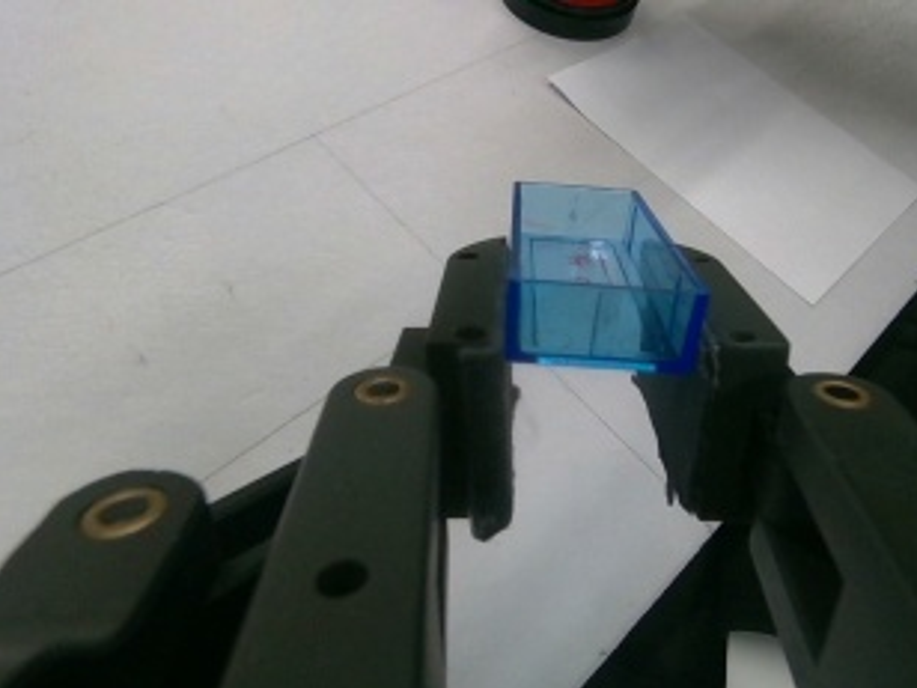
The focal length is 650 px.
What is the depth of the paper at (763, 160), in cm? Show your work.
True size: about 14.5 cm
Opposite edges: (626, 46), (868, 248)
Size in the image = sqrt((868 - 626)^2 + (248 - 46)^2) = 315 px
Distance from the camera = focal length * true size / size in the image = 650 * 14.5 / 315 = 29.9 cm
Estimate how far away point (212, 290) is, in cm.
20.3
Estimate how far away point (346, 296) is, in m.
0.212
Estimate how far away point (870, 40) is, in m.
0.355
